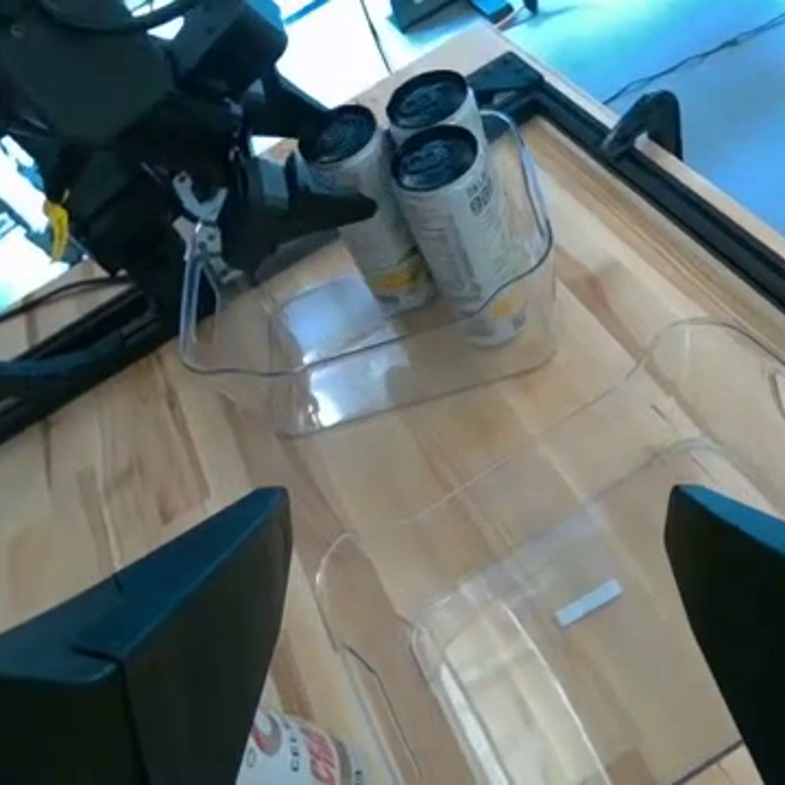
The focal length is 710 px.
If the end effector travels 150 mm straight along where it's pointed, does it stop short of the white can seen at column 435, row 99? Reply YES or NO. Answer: YES
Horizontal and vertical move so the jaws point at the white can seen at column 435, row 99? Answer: left 2 mm and up 72 mm
